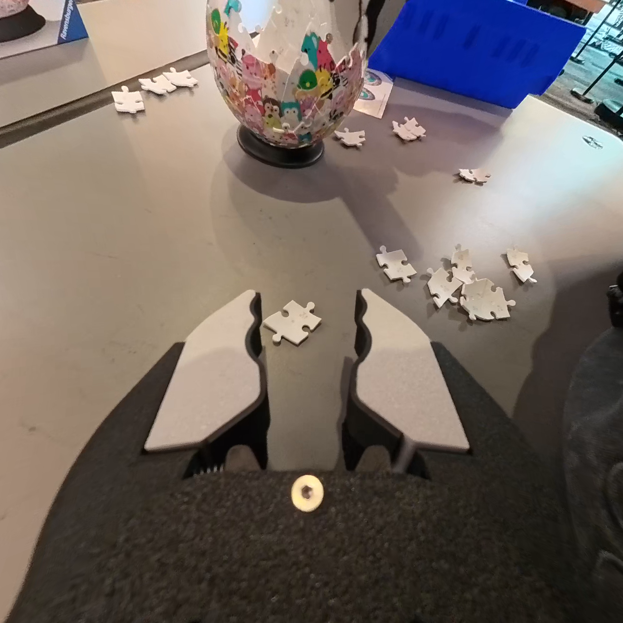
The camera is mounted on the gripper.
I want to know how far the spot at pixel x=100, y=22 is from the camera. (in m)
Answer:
Looks like 0.315 metres.
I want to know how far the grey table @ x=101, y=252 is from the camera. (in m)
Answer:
Looks like 0.179 metres.
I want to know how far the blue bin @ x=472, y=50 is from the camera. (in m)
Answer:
Looks like 0.373 metres.
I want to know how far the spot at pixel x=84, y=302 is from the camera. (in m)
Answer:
Looks like 0.162 metres.
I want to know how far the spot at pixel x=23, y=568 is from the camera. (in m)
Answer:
Looks like 0.108 metres.
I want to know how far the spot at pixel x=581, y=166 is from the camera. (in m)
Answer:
Looks like 0.386 metres.
